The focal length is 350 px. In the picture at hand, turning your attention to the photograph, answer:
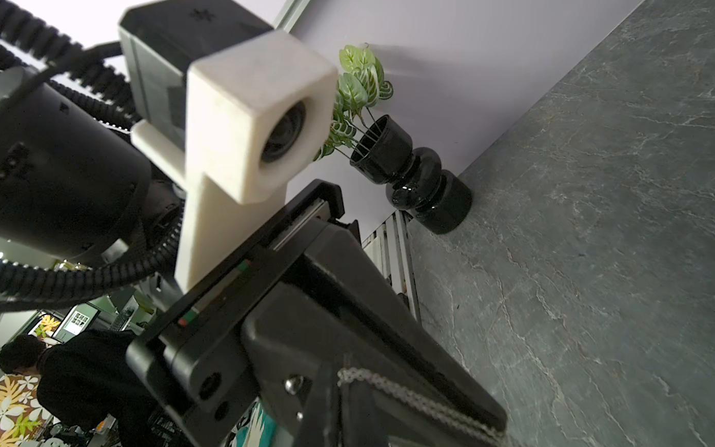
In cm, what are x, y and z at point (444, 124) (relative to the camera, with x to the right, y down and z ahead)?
(15.6, -16.8, 61.6)

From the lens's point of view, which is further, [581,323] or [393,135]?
[393,135]

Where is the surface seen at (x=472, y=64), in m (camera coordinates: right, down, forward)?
(0.189, -0.249, 0.563)

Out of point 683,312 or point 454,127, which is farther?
point 454,127

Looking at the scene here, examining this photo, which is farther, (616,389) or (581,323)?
(581,323)

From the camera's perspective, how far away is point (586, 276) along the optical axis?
13.81 inches

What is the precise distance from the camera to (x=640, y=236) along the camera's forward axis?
32.9 cm

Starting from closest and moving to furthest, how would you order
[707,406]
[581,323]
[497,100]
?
1. [707,406]
2. [581,323]
3. [497,100]

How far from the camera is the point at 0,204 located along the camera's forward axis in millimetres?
111

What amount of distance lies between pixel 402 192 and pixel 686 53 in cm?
34.8

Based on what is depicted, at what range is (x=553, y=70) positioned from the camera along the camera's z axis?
56.4 centimetres

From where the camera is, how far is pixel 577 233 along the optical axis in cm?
38.0

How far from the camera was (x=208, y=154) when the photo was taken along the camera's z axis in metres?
0.082

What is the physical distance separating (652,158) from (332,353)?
39.6 cm

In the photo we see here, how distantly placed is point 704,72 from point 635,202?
148 millimetres

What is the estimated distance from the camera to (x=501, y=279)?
0.430 metres

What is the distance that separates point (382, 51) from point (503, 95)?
218mm

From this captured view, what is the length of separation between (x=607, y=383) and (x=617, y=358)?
20 mm

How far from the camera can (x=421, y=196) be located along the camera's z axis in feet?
1.695

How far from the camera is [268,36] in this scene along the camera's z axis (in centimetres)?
8.7

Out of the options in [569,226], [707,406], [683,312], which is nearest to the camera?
[707,406]

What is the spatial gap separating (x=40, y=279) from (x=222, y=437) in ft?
0.321

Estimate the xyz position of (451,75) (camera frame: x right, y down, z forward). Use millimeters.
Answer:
(158, -235, 572)
